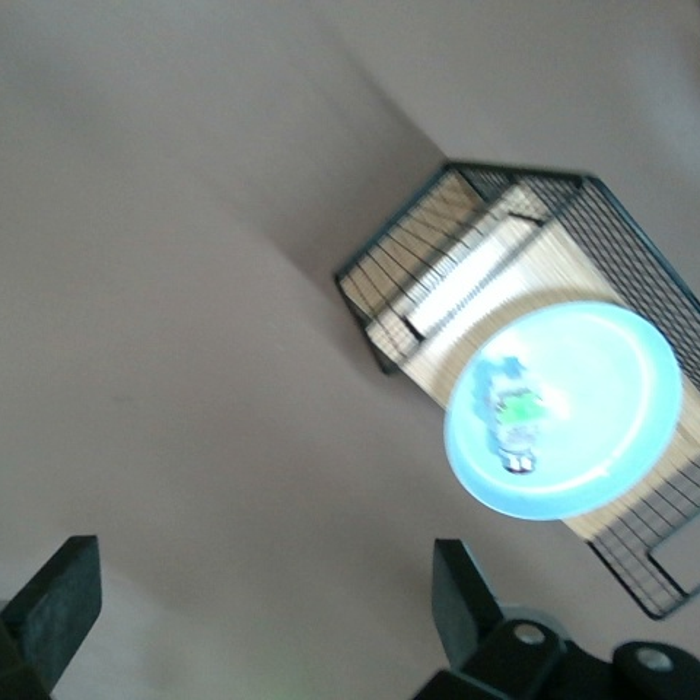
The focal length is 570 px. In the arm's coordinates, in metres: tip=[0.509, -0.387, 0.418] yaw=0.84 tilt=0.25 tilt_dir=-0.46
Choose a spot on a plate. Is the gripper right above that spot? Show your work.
Plate: at (565, 407)
Spot straight below the gripper: (261, 284)
Offset right in the picture ≈ 0.239 m
Offset up in the picture ≈ -0.076 m
Picture right, in the arm's axes = (cos(yaw), sin(yaw)) = (cos(0.84), sin(0.84)) = (0.667, 0.745)
Picture up, in the arm's axes = (-sin(yaw), cos(yaw)) = (-0.745, 0.667)
Move = offset right · picture right + offset up · picture up = 0.239 · (0.667, 0.745) + (-0.076) · (-0.745, 0.667) = (0.216, 0.127) m
Goal = tip + move = (0.509, -0.387) + (0.216, 0.127) = (0.725, -0.260) m
Distance to move = √(0.216² + 0.127²) = 0.251 m
Lined up (within 0.02 m)? 0.251 ≥ 0.02, so no
